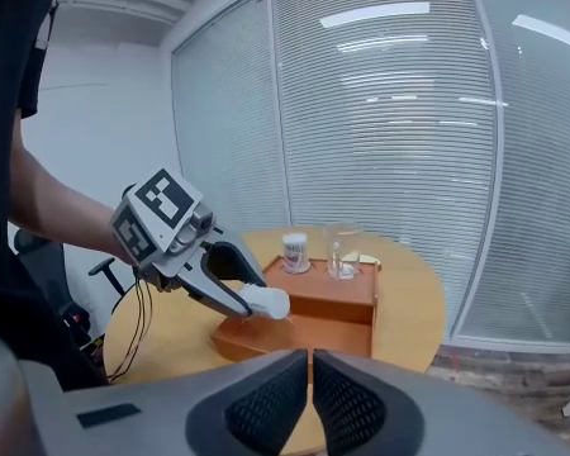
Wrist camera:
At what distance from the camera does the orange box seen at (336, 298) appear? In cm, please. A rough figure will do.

31 centimeters

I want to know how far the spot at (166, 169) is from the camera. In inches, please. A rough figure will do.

8 inches

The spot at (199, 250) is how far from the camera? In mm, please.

231 millimeters

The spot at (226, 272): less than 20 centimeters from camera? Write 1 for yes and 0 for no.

0

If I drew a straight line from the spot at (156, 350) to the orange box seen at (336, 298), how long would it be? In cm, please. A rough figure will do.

37 centimeters

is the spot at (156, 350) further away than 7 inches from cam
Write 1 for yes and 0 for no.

1

